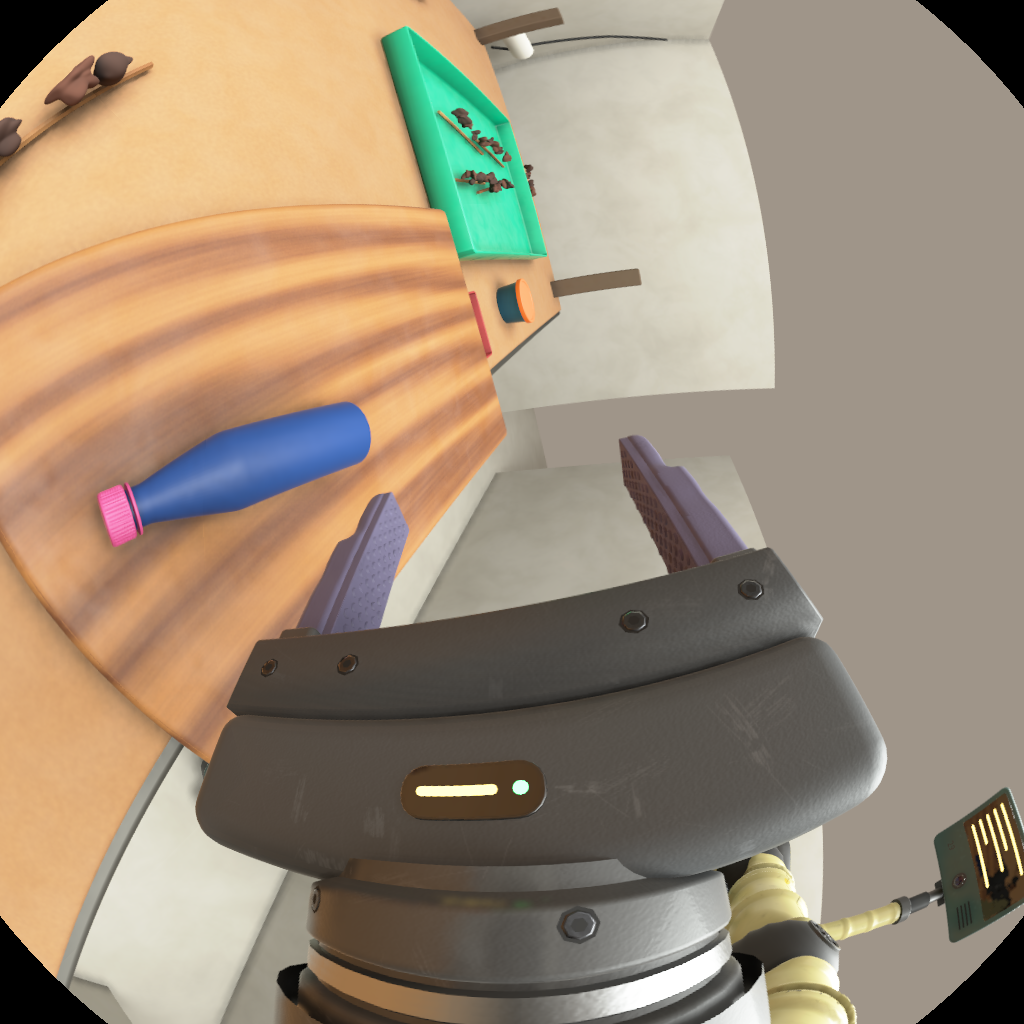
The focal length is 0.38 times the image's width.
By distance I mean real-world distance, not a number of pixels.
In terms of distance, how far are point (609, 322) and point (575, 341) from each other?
217 millimetres

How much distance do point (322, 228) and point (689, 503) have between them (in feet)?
1.036

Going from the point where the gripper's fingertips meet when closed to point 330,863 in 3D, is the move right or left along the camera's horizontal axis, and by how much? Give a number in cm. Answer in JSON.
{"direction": "left", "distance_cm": 2.2}

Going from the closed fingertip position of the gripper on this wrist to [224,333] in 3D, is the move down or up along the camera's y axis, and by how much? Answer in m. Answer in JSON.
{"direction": "up", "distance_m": 0.095}

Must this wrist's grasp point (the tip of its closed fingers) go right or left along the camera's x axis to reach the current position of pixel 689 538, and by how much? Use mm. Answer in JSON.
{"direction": "right", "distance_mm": 45}

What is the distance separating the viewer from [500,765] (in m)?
0.042

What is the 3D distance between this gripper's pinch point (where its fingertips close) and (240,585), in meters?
0.171

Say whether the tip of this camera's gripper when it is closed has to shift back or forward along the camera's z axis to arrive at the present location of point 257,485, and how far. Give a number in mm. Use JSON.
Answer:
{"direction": "forward", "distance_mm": 19}

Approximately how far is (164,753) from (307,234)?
363mm

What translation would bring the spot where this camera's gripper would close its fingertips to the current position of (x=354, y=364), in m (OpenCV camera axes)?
(-0.121, -0.105, 0.122)

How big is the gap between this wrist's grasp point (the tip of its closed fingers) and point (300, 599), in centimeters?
17.5

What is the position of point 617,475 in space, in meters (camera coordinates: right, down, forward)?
(0.648, -0.224, 2.349)

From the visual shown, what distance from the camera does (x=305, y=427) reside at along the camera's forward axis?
19.7 centimetres

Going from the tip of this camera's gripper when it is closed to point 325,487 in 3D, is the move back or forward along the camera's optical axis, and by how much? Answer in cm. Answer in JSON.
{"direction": "forward", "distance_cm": 10.3}

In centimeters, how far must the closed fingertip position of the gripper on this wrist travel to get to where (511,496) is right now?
229.7

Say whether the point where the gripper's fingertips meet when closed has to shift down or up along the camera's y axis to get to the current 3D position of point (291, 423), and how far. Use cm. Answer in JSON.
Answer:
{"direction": "up", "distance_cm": 3.9}

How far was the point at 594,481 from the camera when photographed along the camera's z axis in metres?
2.356

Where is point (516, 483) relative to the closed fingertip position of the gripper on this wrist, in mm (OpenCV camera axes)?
(31, -177, 2419)

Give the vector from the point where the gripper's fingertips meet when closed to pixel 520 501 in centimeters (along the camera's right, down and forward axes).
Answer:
(5.3, -5.3, 222.0)

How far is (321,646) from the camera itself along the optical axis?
0.069 metres
